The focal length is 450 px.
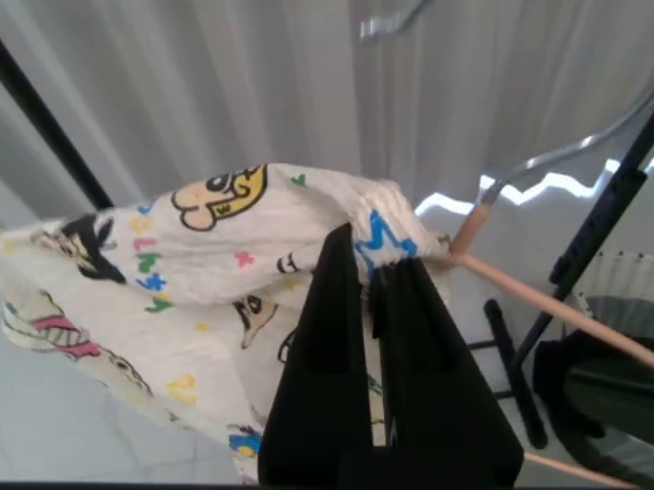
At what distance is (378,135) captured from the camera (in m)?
1.112

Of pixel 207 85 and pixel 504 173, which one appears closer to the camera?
pixel 207 85

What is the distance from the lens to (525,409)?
3.661ft

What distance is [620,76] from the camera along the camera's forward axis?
41.65 inches

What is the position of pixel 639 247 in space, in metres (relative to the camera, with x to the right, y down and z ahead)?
(0.984, 0.006, 1.400)

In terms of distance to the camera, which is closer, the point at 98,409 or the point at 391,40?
the point at 391,40

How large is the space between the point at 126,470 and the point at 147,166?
78.0cm

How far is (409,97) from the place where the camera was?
1.035 metres

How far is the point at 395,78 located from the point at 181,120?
0.503 m

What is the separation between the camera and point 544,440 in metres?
1.084

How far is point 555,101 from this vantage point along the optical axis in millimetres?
1089

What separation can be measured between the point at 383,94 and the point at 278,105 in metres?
0.241

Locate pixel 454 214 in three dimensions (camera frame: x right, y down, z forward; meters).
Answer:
(0.394, -0.096, 1.387)

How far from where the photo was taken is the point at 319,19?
0.860 meters

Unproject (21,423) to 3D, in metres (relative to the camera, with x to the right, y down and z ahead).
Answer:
(-0.836, 0.490, 1.197)

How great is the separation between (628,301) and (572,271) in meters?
0.328

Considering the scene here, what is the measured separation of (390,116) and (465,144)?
0.757 ft

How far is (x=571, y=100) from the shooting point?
108.8cm

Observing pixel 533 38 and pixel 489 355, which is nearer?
pixel 533 38

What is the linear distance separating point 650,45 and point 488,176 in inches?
18.21

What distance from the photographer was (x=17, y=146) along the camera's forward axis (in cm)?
109.9
